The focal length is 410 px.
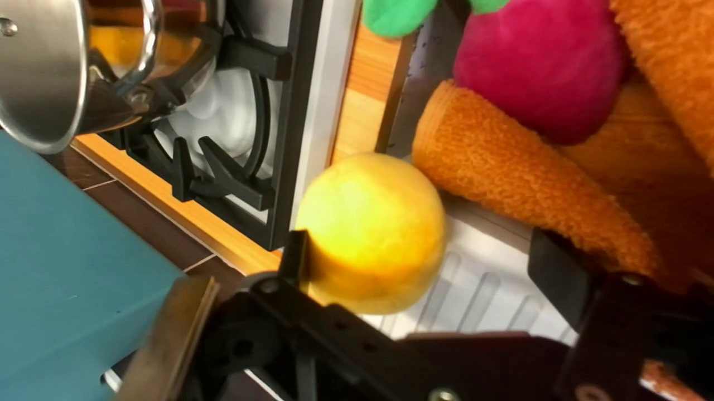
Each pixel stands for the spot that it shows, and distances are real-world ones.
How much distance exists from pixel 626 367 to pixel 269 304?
78 millimetres

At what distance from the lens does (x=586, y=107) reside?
13.5 cm

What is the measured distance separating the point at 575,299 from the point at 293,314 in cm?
9.1

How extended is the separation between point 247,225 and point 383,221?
105mm

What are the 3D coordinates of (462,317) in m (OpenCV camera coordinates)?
(0.050, 0.056, 0.195)

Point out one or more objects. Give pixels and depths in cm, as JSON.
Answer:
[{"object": "smooth round orange plushy", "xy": [374, 233], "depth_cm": 14.0}]

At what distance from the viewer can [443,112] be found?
5.75 inches

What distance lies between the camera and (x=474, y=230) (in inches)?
6.81

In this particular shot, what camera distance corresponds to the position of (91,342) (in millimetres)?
188

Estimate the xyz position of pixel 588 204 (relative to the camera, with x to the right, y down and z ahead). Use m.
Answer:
(0.075, 0.001, 0.132)

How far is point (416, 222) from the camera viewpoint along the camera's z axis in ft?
0.466

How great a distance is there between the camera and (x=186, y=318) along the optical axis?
0.318 feet

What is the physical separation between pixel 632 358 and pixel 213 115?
0.197 metres

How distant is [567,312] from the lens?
5.31 inches

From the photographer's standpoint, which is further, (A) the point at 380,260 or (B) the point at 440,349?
(A) the point at 380,260

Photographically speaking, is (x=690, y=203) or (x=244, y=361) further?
(x=690, y=203)

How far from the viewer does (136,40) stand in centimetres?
14.7

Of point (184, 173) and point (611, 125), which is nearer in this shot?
point (611, 125)
